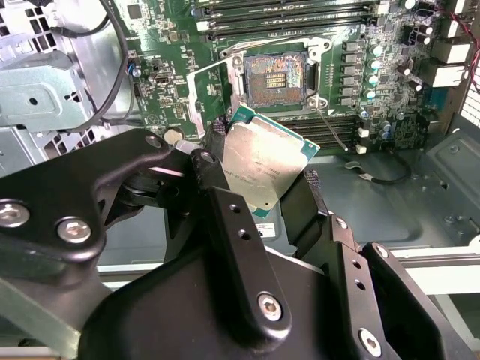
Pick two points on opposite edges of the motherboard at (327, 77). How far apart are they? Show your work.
Physical size: about 30.4 cm
Edge pixels: (133, 77), (466, 77)
Apparent size = 466 - 133 = 333 px
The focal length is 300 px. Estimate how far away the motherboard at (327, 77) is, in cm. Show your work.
Distance from the camera = focal length * physical size / apparent size = 300 * 30.4 / 333 = 27.4 cm
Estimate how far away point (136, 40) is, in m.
0.271
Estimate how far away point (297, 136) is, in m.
0.146
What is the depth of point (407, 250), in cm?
21.4
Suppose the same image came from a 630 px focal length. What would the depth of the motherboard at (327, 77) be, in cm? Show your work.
Distance from the camera = focal length * physical size / apparent size = 630 * 30.4 / 333 = 57.5 cm
